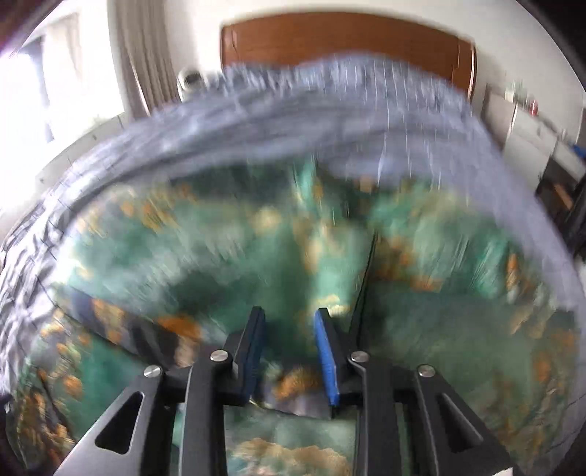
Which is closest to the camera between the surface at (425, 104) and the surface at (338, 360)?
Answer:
surface at (338, 360)
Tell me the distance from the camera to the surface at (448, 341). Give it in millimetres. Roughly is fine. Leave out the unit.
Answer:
113
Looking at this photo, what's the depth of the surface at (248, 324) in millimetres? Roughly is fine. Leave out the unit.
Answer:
97
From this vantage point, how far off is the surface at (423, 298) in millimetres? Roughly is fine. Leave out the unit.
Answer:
137
